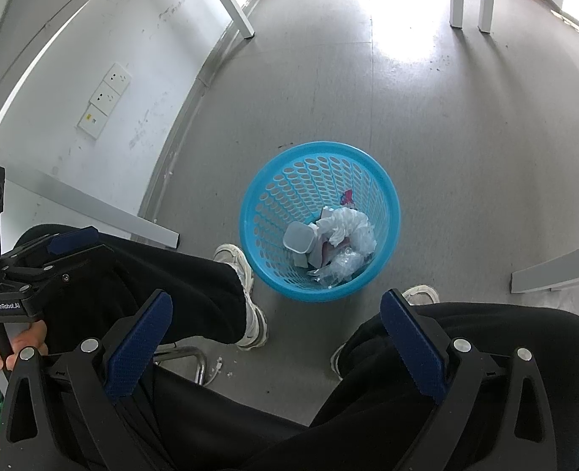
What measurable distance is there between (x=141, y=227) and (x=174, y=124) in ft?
1.541

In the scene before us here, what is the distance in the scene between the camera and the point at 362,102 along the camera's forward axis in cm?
71.1

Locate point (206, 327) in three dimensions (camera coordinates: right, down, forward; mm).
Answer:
(-150, 170, 437)

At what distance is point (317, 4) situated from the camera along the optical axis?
95.4cm

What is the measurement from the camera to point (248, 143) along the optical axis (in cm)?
79.8

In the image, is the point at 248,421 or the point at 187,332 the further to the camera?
the point at 187,332

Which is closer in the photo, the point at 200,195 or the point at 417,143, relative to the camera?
the point at 417,143

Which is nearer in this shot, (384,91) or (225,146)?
(384,91)

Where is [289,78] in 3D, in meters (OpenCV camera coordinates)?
(0.008, -0.572, 0.830)

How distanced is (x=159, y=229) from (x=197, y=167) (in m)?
0.274

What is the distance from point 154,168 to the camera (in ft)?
2.680

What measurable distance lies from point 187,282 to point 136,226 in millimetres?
302

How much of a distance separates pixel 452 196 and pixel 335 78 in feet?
1.796

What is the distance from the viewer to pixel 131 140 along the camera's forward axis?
0.692m

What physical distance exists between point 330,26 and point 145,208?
1.084 metres

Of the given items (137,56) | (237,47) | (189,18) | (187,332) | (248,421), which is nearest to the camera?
(248,421)

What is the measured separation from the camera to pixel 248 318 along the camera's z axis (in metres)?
0.563

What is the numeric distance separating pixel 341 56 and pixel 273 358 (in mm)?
1016

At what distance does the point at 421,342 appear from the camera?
3.01 inches

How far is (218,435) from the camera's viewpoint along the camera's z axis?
18.2 cm

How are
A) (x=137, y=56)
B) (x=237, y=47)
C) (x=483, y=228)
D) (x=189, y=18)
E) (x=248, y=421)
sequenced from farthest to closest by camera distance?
(x=237, y=47)
(x=189, y=18)
(x=137, y=56)
(x=483, y=228)
(x=248, y=421)

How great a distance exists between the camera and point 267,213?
49.8 cm

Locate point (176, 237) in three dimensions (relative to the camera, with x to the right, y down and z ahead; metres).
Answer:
(-0.352, 0.009, 0.760)
